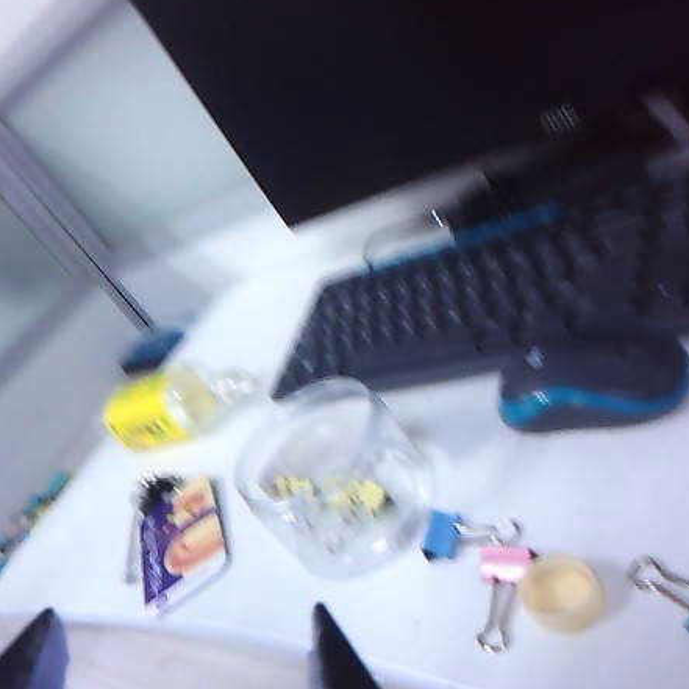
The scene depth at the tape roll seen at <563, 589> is 31.3 cm.
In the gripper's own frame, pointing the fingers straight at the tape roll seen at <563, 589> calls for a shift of 14.0 cm right and 17.6 cm down.
